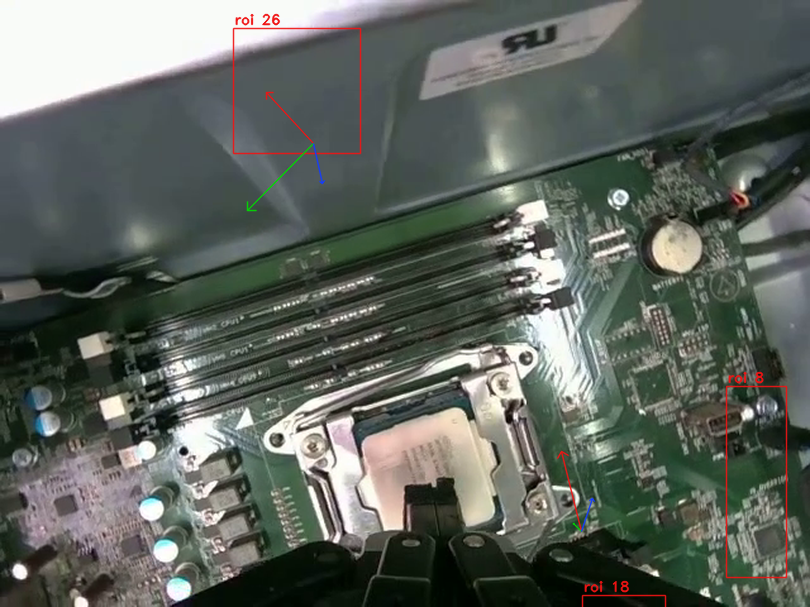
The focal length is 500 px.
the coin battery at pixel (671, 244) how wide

2.3 cm

